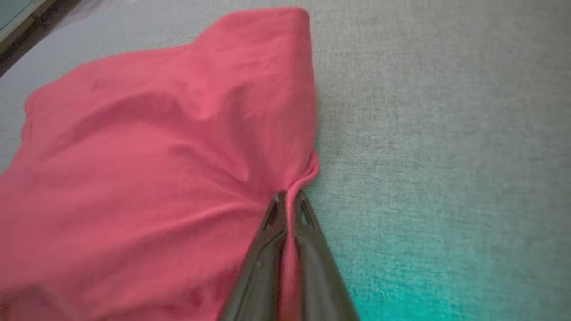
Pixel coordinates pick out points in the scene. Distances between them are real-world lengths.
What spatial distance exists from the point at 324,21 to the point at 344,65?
0.220 feet

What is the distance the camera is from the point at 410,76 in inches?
5.22

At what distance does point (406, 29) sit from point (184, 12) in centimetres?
26.3

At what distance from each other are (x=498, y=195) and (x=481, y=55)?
0.103 metres

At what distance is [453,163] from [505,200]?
24mm

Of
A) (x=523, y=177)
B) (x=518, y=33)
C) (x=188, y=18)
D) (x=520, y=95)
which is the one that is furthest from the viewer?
(x=188, y=18)

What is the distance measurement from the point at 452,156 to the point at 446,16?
0.137 metres

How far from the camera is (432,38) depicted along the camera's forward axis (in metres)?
0.153

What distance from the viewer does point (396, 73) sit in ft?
0.446

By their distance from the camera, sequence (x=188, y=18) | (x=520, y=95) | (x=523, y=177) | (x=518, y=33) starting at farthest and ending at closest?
(x=188, y=18)
(x=518, y=33)
(x=520, y=95)
(x=523, y=177)

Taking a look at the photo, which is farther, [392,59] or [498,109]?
[392,59]

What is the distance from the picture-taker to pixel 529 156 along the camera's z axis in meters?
0.100

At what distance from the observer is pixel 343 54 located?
15.9 cm

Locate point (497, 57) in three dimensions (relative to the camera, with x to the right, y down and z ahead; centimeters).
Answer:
(13.4, -6.4, 13.4)

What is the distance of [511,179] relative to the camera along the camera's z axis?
9.2cm

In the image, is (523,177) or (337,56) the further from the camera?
(337,56)

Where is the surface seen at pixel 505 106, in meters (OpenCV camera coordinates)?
(0.118, -0.028, 0.114)

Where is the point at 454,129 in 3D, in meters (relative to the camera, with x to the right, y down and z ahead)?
(0.083, -0.014, 0.106)

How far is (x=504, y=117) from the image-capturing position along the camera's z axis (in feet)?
0.362

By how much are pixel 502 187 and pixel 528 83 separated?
8.2 cm

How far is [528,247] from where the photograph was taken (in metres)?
0.083

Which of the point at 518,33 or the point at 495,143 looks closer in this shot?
the point at 495,143

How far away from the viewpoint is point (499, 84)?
0.123 meters
